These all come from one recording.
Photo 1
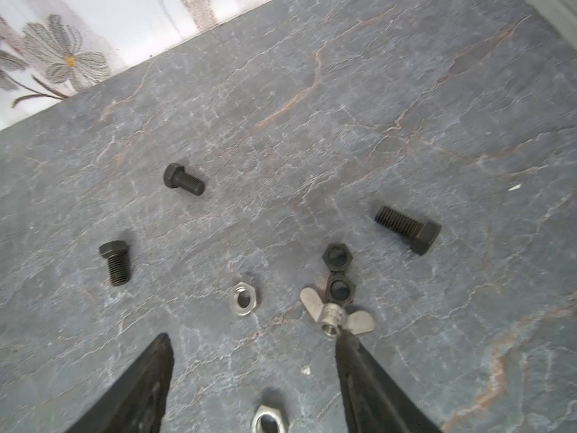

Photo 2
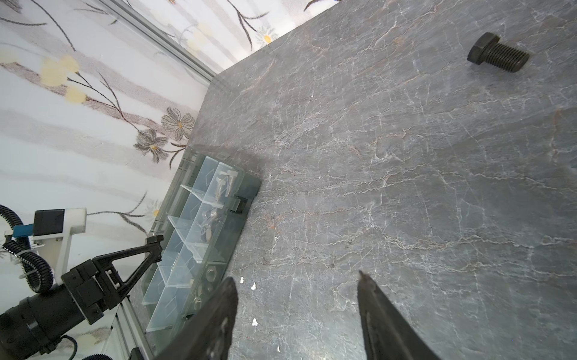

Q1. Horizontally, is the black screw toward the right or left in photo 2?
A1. Right

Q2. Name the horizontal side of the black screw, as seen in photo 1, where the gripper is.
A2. Right

